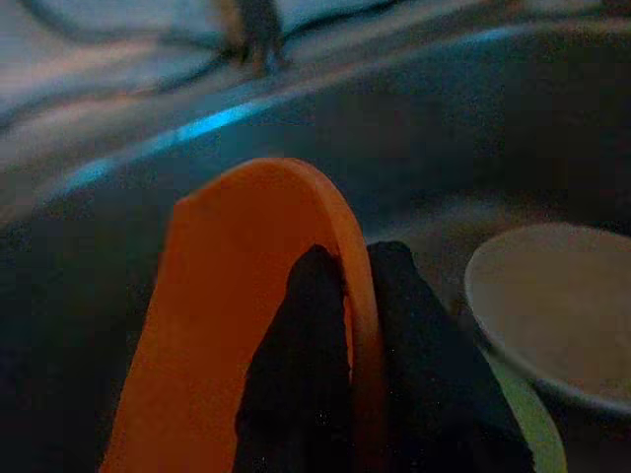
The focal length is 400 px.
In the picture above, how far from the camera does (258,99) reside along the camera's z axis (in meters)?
0.284

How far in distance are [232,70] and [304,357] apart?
304 mm

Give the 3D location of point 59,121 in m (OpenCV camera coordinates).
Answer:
(-0.202, -0.093, 0.309)

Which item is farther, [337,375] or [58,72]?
[58,72]

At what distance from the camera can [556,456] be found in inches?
8.76

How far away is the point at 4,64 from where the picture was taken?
28.6 centimetres

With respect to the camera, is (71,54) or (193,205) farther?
(71,54)

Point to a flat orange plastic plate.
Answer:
(231, 296)

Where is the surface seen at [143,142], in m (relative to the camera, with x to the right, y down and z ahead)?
(-0.118, -0.066, 0.268)

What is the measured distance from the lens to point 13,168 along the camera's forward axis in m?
0.275

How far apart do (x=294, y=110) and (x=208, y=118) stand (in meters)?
0.061

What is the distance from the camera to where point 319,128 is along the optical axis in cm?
30.4

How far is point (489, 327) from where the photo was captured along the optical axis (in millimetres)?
284

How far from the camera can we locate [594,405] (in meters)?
0.232

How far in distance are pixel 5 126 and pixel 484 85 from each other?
0.371m

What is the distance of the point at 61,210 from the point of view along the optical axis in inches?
9.90

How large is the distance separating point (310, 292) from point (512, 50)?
0.313m

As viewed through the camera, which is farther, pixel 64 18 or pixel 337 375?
pixel 64 18
